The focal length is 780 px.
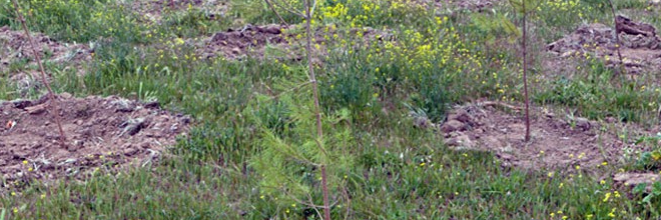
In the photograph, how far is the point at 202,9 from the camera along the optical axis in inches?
352

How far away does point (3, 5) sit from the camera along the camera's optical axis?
878cm

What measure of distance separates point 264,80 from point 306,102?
10.1 feet

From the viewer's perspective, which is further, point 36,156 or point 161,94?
point 161,94

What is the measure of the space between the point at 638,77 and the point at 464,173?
2841 mm

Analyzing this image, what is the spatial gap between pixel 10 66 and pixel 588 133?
5056 mm

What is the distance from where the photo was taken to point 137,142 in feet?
18.3

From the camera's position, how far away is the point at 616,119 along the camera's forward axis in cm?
614

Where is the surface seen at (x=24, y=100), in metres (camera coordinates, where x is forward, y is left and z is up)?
(6.20, 2.42, 0.08)

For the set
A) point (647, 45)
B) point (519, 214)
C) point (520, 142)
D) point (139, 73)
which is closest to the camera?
point (519, 214)

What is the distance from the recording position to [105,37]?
7813mm

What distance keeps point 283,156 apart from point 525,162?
2348 mm

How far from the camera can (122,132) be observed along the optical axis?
5717mm

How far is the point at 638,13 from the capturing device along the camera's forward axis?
9530mm

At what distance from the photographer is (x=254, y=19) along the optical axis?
891cm

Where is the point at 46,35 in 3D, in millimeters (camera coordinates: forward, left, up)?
(8082, 2935, 771)

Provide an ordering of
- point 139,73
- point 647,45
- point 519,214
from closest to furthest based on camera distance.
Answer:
point 519,214, point 139,73, point 647,45

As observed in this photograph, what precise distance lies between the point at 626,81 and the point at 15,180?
5.08 meters

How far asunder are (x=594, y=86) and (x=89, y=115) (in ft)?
13.8

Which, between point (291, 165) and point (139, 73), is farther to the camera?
point (139, 73)

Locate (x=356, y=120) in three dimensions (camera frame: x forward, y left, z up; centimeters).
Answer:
(600, -20, -8)

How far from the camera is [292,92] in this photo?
3.70 meters

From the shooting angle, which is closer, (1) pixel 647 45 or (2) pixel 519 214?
(2) pixel 519 214
